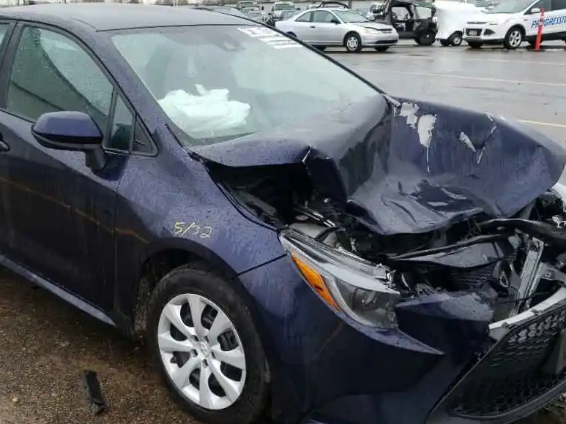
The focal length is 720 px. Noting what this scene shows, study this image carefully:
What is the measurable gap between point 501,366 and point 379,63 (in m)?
19.6

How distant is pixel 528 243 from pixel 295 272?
950 mm

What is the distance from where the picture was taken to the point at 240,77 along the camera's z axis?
145 inches

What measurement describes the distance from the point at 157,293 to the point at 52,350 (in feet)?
3.22

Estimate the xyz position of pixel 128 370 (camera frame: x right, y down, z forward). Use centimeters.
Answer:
(-75, 77, 344)

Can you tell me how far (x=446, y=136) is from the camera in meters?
3.46

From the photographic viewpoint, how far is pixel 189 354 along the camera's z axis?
2950mm

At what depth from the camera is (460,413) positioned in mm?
2553

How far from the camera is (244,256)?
2652mm

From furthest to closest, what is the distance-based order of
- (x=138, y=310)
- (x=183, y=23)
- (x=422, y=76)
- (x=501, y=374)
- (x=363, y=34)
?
(x=363, y=34) → (x=422, y=76) → (x=183, y=23) → (x=138, y=310) → (x=501, y=374)

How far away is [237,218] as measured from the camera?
2.74 m

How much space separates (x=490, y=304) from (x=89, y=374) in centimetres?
191

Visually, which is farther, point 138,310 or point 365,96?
point 365,96

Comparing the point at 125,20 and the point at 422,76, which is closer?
the point at 125,20

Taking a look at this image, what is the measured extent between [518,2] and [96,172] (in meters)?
26.3

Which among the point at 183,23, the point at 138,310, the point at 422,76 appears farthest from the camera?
the point at 422,76

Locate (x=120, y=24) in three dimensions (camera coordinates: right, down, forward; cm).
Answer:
(-81, -93, 363)

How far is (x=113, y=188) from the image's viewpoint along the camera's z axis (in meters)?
3.11

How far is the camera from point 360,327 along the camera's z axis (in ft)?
8.05

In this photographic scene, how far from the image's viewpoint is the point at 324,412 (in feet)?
8.48

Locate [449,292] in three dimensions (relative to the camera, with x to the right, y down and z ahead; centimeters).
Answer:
(57, 28, 255)

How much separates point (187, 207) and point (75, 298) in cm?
99

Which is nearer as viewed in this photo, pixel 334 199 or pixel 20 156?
pixel 334 199
